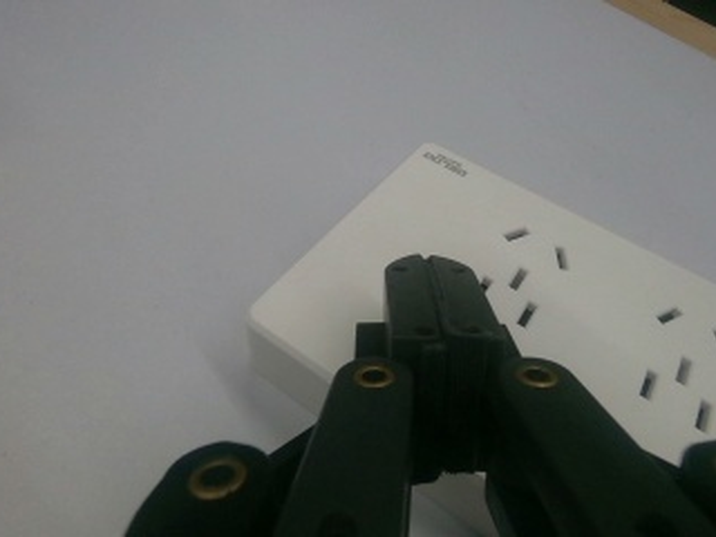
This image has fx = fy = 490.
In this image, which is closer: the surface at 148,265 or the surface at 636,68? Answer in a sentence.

Out of the surface at 148,265 and the surface at 636,68, closest to the camera is the surface at 148,265.

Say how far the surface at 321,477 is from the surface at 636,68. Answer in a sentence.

The surface at 321,477 and the surface at 636,68 sit about 28.9 cm from each other.

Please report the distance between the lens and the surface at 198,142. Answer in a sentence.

Measured from the camera, the surface at 198,142 is 18.9 cm away.

